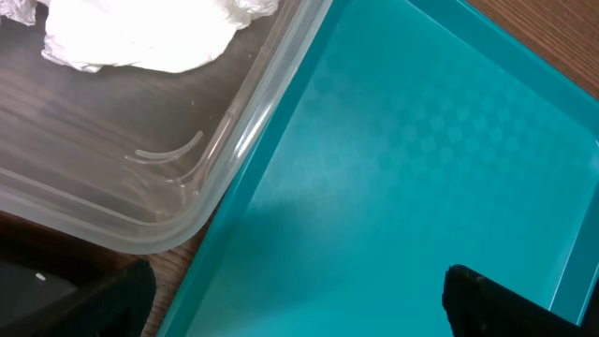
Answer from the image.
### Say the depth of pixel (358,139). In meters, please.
Depth: 0.211 m.

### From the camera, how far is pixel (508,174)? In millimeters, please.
That's 244 mm.

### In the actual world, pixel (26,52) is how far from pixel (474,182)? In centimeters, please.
It comes to 29.8 cm.

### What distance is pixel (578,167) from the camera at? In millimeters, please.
It's roughly 263 mm from the lens.

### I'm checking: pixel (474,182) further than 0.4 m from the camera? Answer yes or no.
no

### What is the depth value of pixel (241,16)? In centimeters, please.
16.7 cm.

